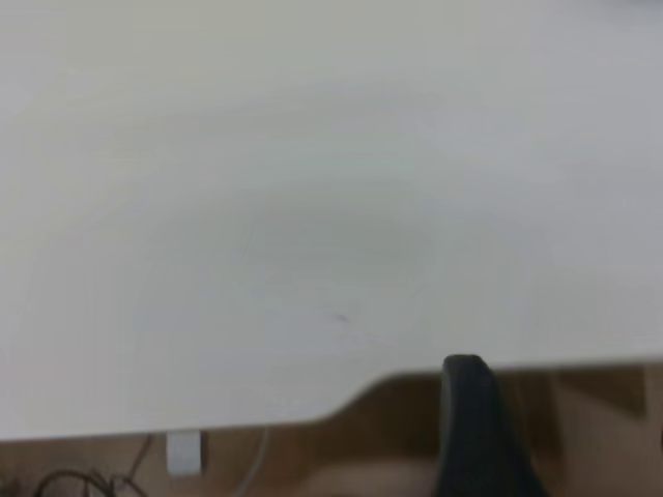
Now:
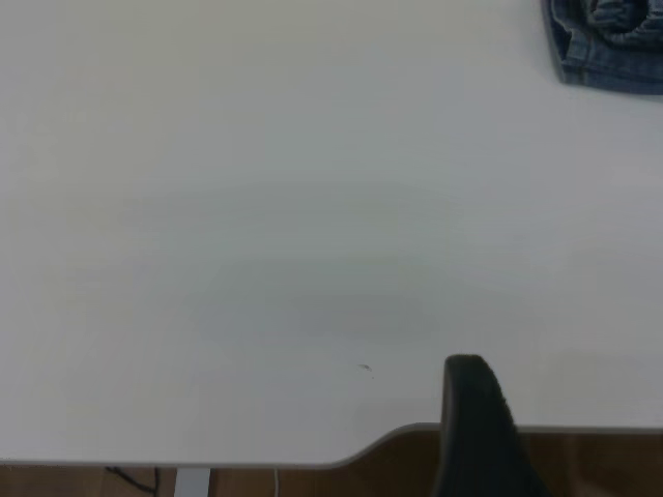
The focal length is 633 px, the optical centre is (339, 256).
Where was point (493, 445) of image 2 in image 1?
on the gripper
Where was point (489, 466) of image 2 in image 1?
on the gripper
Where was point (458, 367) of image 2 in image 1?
on the gripper
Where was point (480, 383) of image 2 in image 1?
on the gripper
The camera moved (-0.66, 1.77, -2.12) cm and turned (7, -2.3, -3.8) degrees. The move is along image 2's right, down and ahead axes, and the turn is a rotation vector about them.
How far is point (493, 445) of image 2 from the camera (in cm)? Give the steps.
Match in image 1: it moves with the camera, so can't triangulate
Depth ≈ 9.2 cm
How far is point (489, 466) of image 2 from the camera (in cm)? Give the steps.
Match in image 1: it moves with the camera, so can't triangulate
Depth ≈ 8.7 cm
